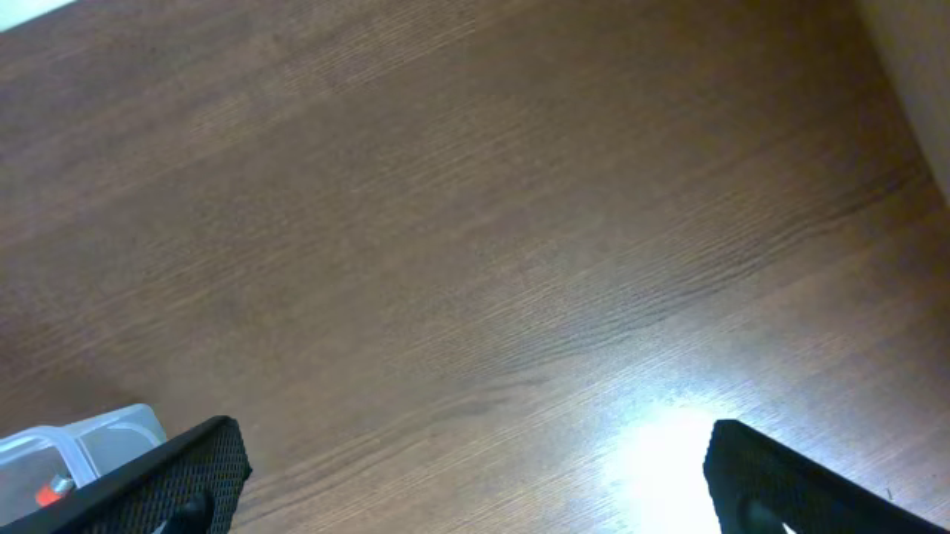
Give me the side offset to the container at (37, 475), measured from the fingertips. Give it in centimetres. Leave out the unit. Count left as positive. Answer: +32
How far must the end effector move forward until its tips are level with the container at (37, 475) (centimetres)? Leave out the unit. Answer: 19
